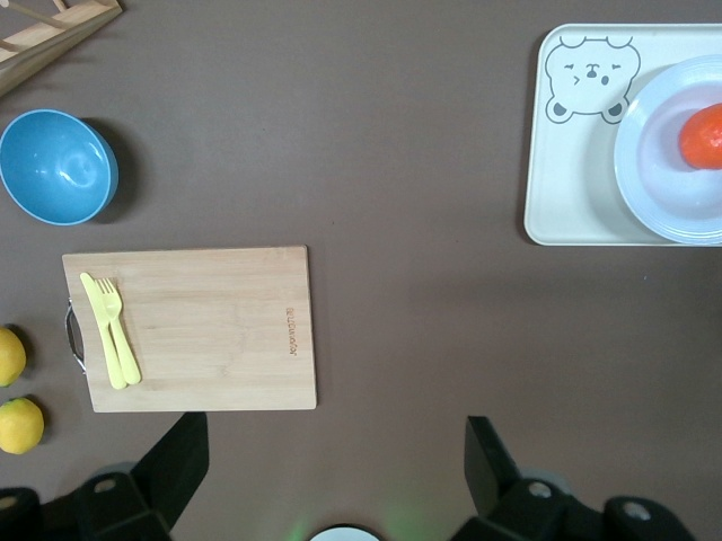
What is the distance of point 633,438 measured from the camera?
648 mm

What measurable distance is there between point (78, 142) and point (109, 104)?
63 millimetres

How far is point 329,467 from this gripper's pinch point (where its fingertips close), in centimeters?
55.8

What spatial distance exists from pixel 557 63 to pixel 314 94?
11.88 inches

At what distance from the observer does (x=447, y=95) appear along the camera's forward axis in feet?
1.78

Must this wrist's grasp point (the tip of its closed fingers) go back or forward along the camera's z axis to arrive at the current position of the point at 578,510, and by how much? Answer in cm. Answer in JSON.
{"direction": "back", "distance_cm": 6.0}

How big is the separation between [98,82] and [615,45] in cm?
63.9

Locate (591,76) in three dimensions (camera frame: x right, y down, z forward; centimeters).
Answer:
(28.0, -24.6, 53.4)

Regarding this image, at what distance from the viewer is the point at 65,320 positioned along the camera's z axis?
2.021ft

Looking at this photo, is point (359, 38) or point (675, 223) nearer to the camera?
point (359, 38)

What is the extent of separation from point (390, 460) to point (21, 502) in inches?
24.43

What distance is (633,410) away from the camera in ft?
2.09

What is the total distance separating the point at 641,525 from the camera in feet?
0.30

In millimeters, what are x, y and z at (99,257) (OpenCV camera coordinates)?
(-356, -24, 584)

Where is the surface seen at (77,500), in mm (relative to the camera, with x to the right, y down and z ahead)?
(-67, 53, 102)

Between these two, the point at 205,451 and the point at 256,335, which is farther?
the point at 256,335

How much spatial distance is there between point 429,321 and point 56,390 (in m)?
0.56

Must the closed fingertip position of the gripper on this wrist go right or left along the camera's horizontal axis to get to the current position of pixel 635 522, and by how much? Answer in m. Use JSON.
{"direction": "right", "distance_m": 0.068}

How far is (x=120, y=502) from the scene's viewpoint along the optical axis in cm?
10.0

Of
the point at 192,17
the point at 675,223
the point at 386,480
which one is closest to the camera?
the point at 192,17

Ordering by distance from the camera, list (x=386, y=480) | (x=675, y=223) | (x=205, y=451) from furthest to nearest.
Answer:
(x=386, y=480)
(x=675, y=223)
(x=205, y=451)

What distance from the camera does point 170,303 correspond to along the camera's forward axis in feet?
1.96

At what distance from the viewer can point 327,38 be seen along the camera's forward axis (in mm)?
529

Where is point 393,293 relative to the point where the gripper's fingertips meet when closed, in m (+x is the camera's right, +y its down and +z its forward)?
(0.050, -0.037, 0.439)

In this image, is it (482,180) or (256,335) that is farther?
(256,335)

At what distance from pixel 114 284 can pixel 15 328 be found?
6.93 inches

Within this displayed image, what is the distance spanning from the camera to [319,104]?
0.55m
